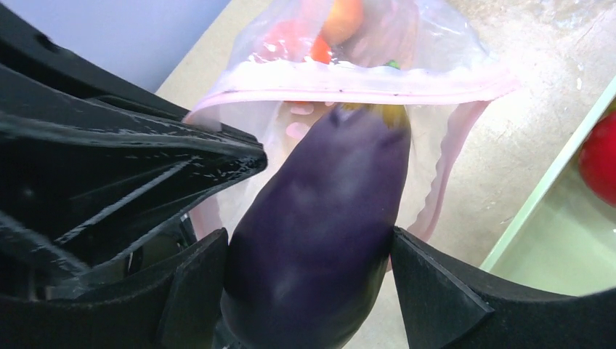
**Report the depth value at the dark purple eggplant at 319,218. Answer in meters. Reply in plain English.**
The dark purple eggplant at 319,218 sits about 0.127 m away.

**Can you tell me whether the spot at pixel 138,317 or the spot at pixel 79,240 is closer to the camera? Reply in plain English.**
The spot at pixel 138,317 is closer.

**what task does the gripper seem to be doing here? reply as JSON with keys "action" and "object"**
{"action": "moving it into or out of a plastic bag", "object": "eggplant"}

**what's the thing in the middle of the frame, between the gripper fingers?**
a purple eggplant

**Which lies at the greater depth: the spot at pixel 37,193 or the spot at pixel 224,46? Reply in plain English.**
The spot at pixel 224,46 is further.

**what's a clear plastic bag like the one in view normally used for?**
It's normally used for holding and storing food or other small items.

